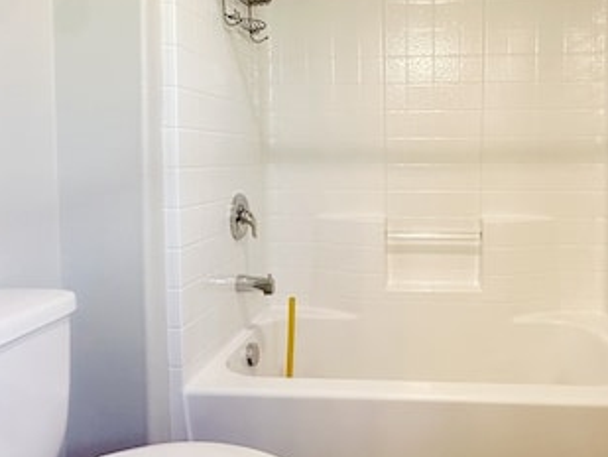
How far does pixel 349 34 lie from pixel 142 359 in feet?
4.61

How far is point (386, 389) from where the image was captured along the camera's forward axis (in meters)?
1.39

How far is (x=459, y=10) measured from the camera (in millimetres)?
1893

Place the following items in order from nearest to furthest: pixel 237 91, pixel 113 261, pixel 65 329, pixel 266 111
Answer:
pixel 65 329 → pixel 113 261 → pixel 237 91 → pixel 266 111

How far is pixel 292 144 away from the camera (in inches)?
84.2

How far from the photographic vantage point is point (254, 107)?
2014mm

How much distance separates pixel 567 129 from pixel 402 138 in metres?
0.67

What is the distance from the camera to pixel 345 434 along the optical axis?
4.63 feet

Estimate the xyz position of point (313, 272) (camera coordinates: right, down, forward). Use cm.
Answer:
(6, 17, 217)

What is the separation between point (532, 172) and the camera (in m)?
1.92

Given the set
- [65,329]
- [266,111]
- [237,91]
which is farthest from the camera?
[266,111]

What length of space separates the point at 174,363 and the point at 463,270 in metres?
1.16

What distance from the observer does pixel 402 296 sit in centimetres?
205

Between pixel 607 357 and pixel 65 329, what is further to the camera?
pixel 607 357

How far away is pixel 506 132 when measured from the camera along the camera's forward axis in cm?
192

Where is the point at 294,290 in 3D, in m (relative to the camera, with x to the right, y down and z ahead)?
(-0.02, 0.25, 2.20)

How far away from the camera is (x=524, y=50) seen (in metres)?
1.85

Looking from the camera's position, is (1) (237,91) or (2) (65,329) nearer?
(2) (65,329)

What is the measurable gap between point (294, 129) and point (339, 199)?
1.16 ft

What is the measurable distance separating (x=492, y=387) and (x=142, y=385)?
3.02 feet

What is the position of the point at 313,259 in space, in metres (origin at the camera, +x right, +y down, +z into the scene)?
(0.06, 0.12, 2.16)

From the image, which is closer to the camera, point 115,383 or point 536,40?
point 115,383

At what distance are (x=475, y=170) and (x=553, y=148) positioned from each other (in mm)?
328
